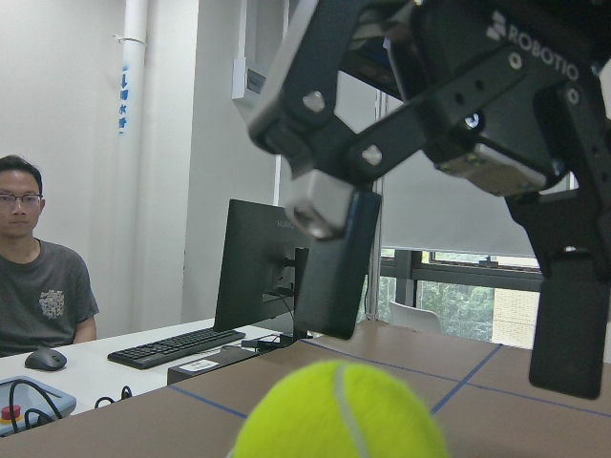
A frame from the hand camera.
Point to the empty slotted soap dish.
Not in the image
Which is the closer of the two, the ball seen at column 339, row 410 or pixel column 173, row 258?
ball seen at column 339, row 410
